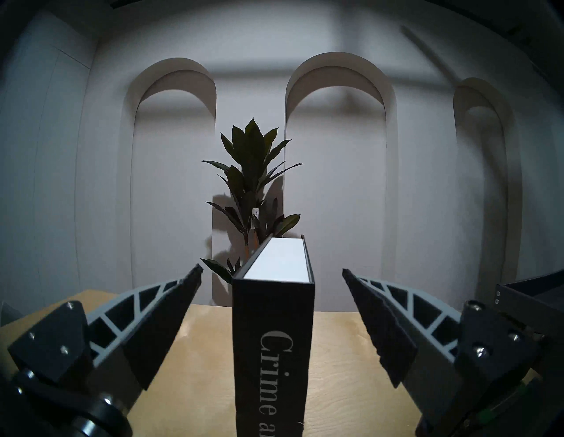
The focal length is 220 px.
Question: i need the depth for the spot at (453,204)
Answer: About 1.406 m.

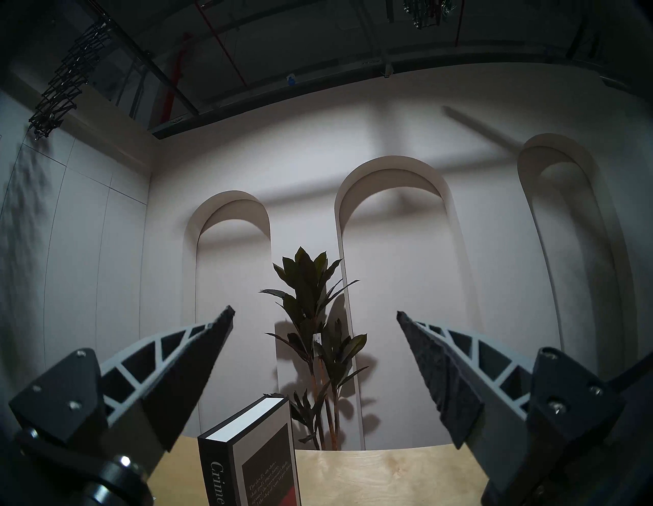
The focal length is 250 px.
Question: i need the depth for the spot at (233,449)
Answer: About 0.233 m.

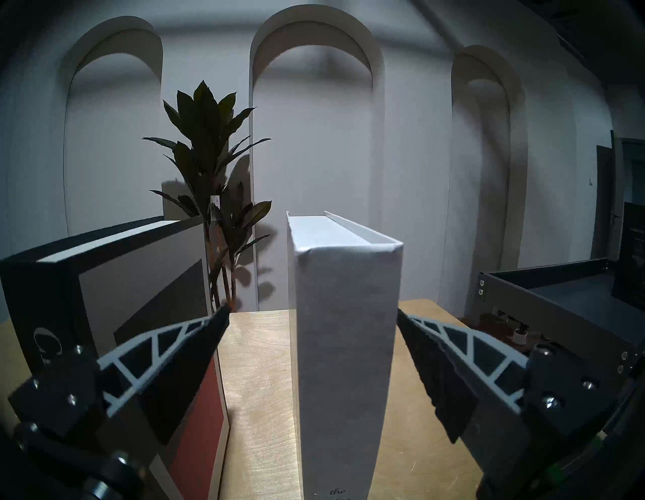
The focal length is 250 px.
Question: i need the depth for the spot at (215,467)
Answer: About 0.200 m.

